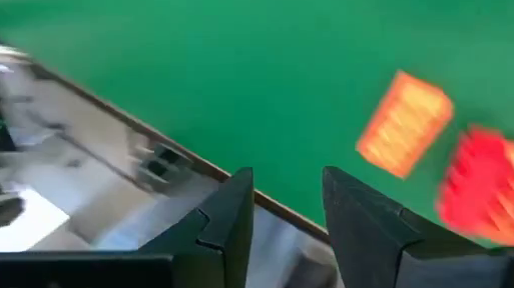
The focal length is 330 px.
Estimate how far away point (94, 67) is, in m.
0.39
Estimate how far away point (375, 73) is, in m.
0.23
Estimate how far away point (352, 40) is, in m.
0.22
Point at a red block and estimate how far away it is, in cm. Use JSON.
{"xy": [502, 186], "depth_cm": 20.3}
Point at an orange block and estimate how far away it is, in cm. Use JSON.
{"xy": [406, 124], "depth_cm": 21.4}
